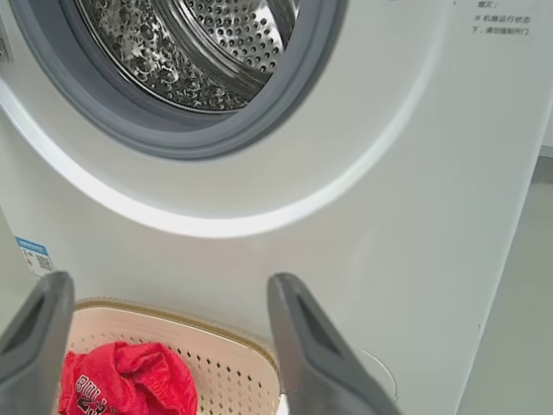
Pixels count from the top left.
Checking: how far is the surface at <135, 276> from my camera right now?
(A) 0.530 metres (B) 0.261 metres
(A) 0.530 metres
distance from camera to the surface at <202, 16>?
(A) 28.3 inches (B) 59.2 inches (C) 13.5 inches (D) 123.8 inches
(A) 28.3 inches
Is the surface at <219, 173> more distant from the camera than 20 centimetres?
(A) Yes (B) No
(A) Yes
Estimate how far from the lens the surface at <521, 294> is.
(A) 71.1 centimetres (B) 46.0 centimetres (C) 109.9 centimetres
(A) 71.1 centimetres
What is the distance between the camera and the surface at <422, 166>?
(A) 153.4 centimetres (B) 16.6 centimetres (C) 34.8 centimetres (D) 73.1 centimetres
(C) 34.8 centimetres
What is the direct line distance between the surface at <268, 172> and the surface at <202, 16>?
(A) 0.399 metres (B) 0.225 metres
(A) 0.399 metres
